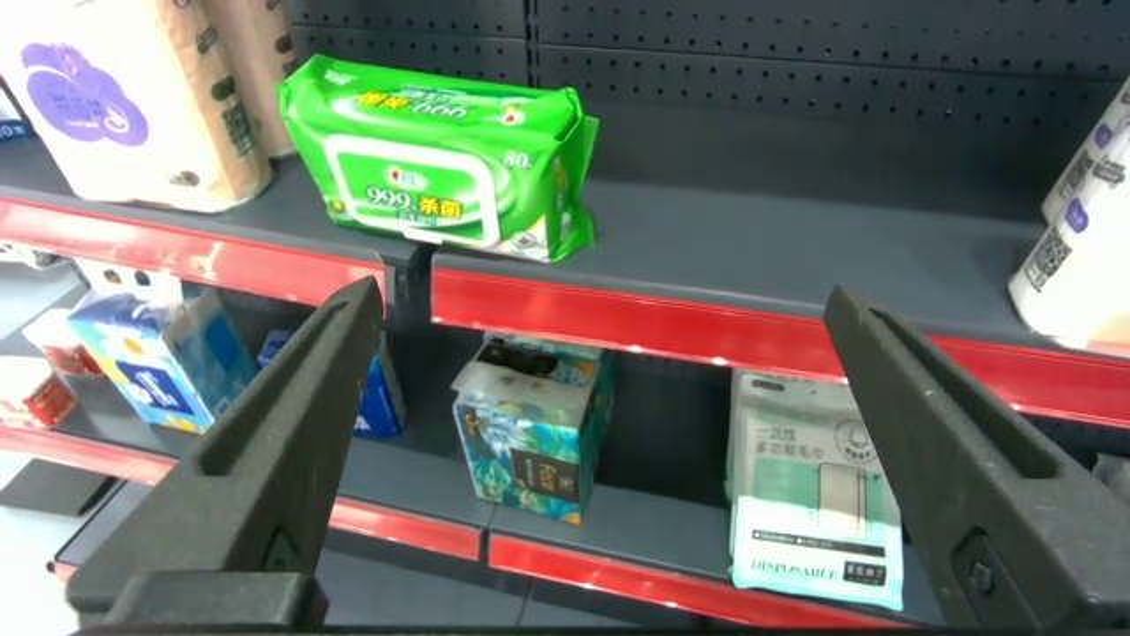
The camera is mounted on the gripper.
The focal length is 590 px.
Relative to where the teal box at pixel (170,354) is, is the green packet farther from the lens or closer to it?
Closer

In the camera view, which way is the teal box at pixel (170,354) from the green packet: left or right?
Left

In this gripper camera view, is the green packet too wide to fit between fingers that open to 30 cm?
No

Which way, up or down in the image, would the teal box at pixel (170,354) have to slide to end up at the green packet?
Up

